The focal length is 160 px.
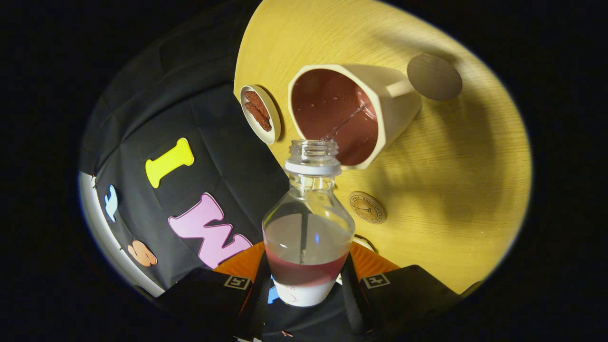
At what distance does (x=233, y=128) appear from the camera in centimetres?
65.4

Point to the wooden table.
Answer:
(451,190)

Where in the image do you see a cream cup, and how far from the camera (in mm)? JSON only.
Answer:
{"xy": [354, 113], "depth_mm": 165}

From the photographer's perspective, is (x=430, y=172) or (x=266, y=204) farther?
(x=266, y=204)

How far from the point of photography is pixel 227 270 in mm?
78

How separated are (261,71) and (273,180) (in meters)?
0.51

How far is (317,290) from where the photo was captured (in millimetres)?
97

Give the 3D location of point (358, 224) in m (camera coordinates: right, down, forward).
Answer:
(0.149, 0.160, 0.422)

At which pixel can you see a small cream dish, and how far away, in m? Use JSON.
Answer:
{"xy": [274, 119], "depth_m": 0.355}

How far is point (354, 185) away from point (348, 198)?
0.197ft

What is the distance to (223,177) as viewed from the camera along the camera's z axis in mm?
608

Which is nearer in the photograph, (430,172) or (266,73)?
(430,172)

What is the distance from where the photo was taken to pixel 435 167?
0.498ft

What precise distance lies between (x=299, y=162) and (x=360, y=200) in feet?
0.92

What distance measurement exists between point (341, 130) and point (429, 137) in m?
0.11

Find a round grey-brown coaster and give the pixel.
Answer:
(434, 76)

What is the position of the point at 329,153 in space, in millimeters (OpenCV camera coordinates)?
(12, -16, 87)

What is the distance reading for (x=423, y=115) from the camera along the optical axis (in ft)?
0.42

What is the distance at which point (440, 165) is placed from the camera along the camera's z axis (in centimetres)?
14.4

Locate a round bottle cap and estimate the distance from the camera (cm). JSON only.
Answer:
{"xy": [366, 207], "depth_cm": 32.2}

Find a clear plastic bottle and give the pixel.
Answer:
(308,228)

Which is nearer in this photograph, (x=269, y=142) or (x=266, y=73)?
(x=266, y=73)

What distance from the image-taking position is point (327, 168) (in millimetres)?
84
